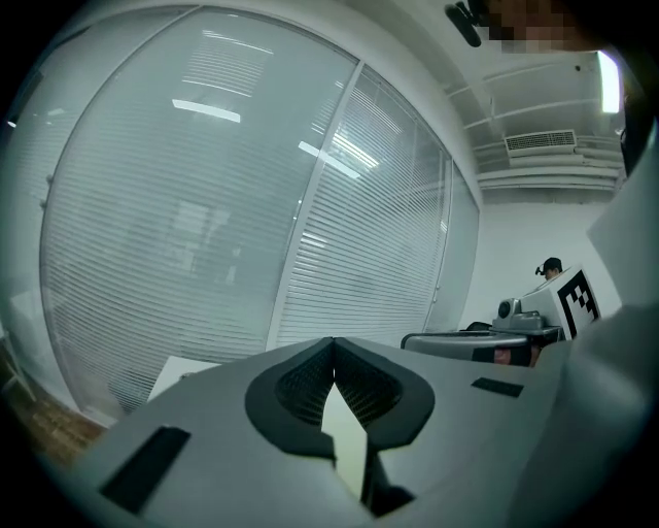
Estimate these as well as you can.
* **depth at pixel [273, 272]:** 484 millimeters
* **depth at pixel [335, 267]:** 600 millimeters
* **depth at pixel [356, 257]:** 642 millimeters
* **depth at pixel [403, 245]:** 778 millimeters
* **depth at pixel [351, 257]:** 630 millimeters
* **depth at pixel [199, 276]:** 374 millimeters
